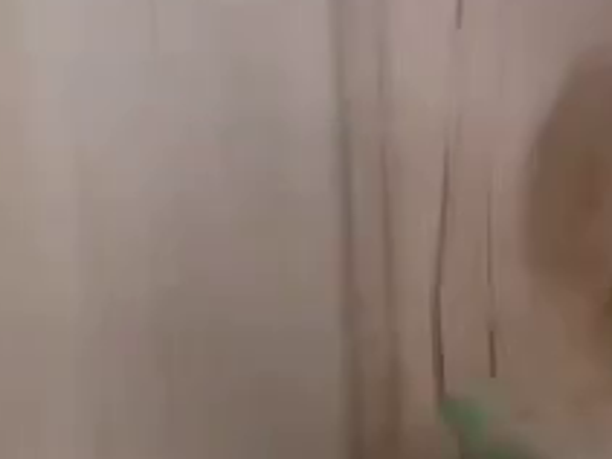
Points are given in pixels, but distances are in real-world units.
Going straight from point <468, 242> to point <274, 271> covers 0.02 m.
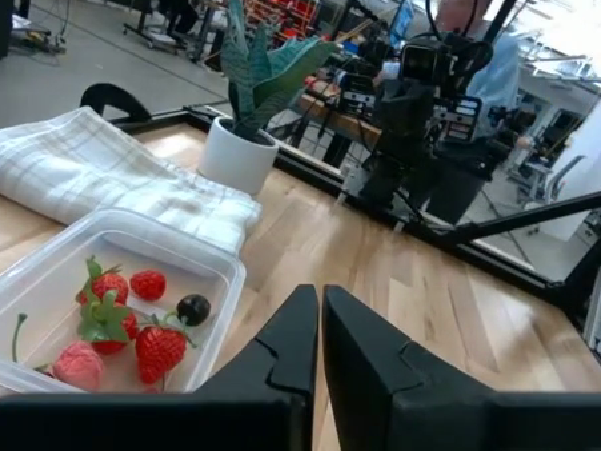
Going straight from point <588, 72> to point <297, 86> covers 4.73 m.
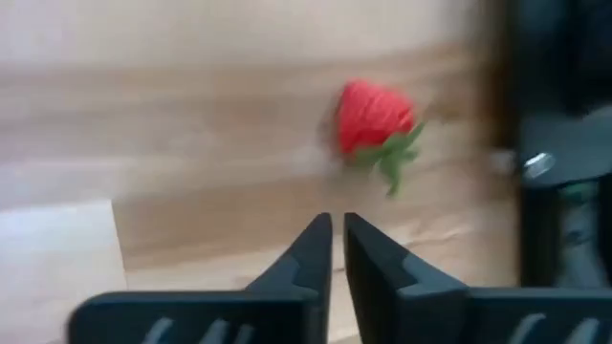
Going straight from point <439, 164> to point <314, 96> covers 0.08 m.
